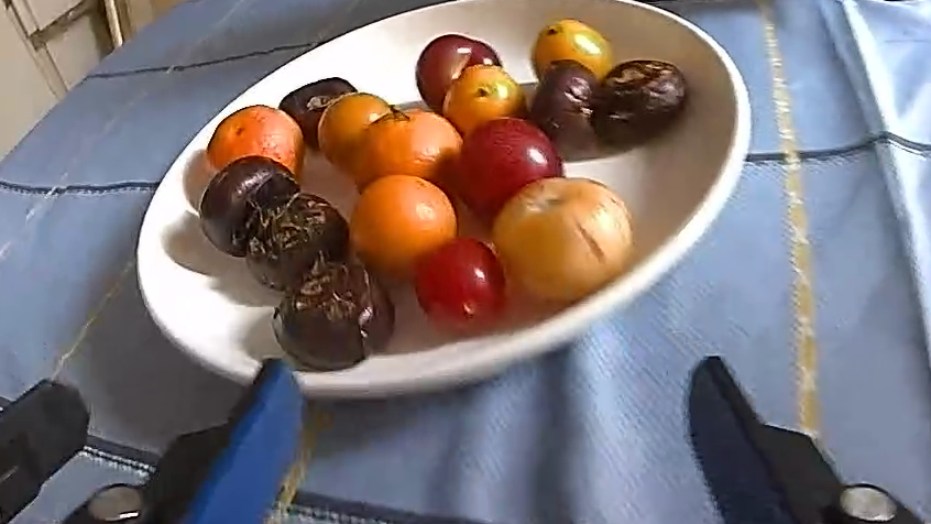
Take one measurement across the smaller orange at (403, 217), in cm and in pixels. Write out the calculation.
Real size ≈ 3.6 cm
Edges: (359, 256), (438, 188)
Apparent size = √((438 − 359)² + (256 − 188)²) = 104 px
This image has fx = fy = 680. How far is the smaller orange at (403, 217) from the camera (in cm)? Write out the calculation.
Distance from the camera = focal length × real size / apparent size = 680 × 3.6 / 104 = 23.5 cm
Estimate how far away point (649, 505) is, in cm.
16.3
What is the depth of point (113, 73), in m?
0.57
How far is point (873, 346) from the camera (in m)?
0.18
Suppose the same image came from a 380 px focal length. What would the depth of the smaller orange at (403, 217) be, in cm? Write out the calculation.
Distance from the camera = focal length × real size / apparent size = 380 × 3.6 / 104 = 13.2 cm
